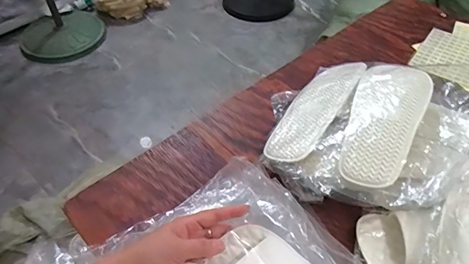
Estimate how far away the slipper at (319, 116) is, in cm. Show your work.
Edge pixels: (344, 63), (278, 161)
Physical size parallel to the image plane ≈ 18.8 cm
Size in pixels = √((344 - 278)² + (161 - 63)²) = 118 px
Focal length ≈ 370 px
Distance from the camera = focal length × physical size / size in pixels = 370 × 18.8 / 118 = 58.9 cm
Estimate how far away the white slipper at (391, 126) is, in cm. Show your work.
Edge pixels: (403, 65), (362, 187)
Physical size parallel to the image plane ≈ 18.0 cm
Size in pixels = √((403 - 362)² + (187 - 65)²) = 129 px
Distance from the camera = focal length × physical size / size in pixels = 370 × 18.0 / 129 = 51.6 cm
